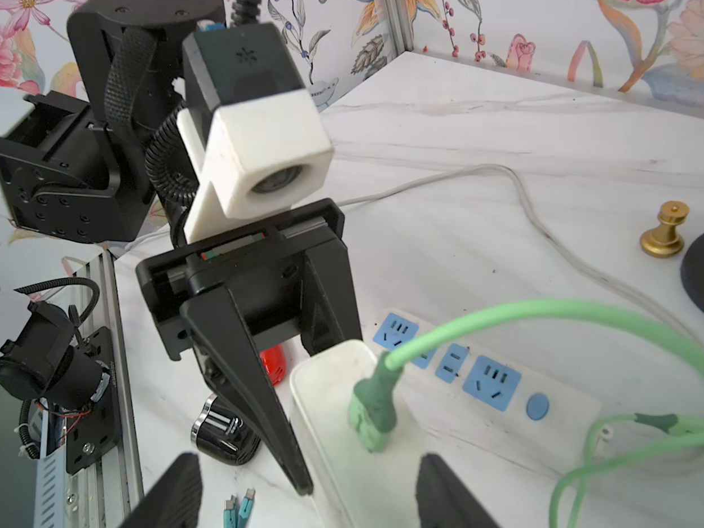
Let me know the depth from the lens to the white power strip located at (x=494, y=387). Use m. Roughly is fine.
It's about 0.31 m away.
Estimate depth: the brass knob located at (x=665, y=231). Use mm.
Its depth is about 361 mm.
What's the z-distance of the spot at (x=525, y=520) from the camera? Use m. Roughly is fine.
0.28 m from the camera.
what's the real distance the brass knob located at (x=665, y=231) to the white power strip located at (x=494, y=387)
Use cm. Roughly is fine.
20 cm or so.
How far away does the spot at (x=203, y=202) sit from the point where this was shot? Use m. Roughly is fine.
The spot at (x=203, y=202) sits about 0.14 m away.
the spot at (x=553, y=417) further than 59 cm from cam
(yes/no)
no
